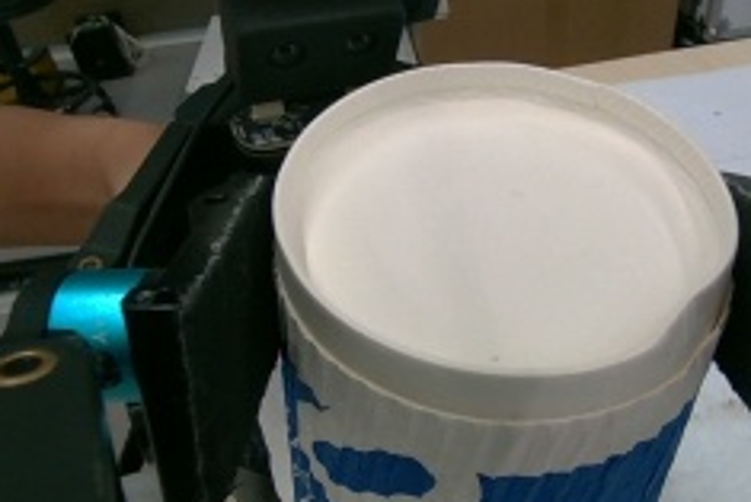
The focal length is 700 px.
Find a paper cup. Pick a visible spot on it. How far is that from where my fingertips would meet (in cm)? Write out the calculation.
Where the fingertips would meet: pixel (489, 301), depth ≈ 11.2 cm
Paper cup: pixel (506, 215), depth ≈ 9.1 cm
Forward = object depth - fingertip depth = 9.1 - 11.2 = -2.1 cm
Right of the fingertips ≈ 0.1 cm
Down from the fingertips ≈ -1.2 cm
Distance = √(forward² + right² + down²) = √((-2.1)² + 0.1² + (-1.2)²) = 2.4 cm
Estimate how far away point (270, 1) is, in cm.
16.1
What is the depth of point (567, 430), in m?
0.08
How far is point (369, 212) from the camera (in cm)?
9.1
